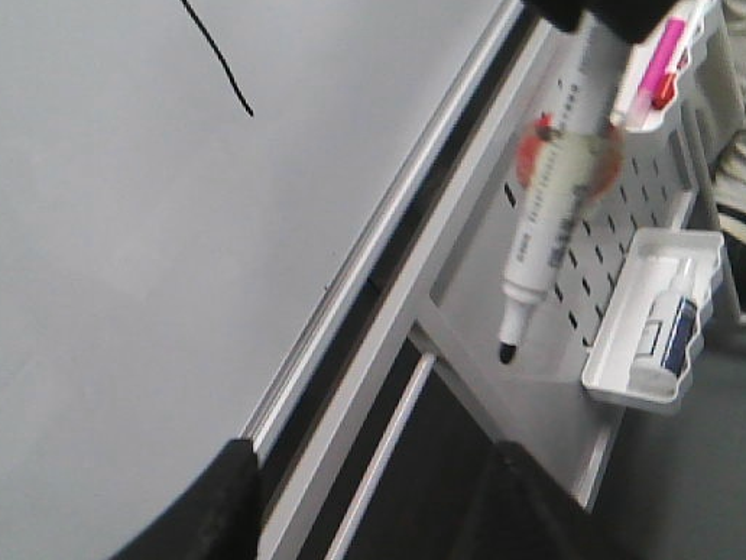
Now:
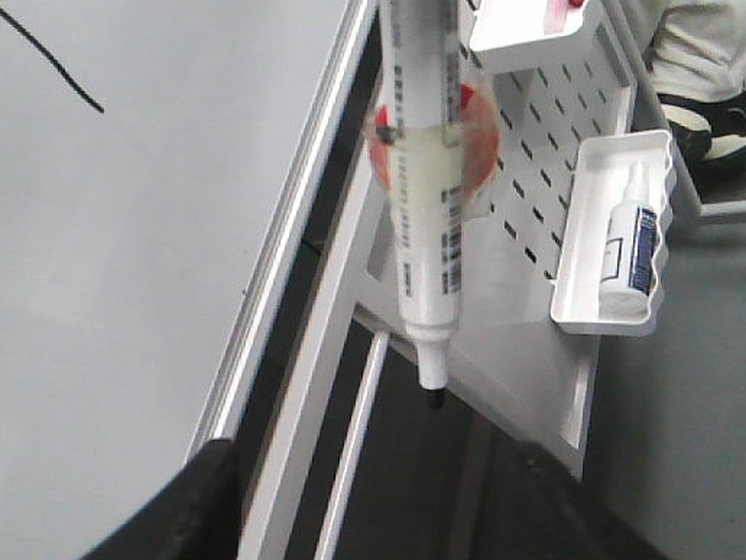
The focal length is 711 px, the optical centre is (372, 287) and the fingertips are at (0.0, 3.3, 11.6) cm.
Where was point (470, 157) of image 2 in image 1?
[599, 171]
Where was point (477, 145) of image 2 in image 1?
[605, 165]
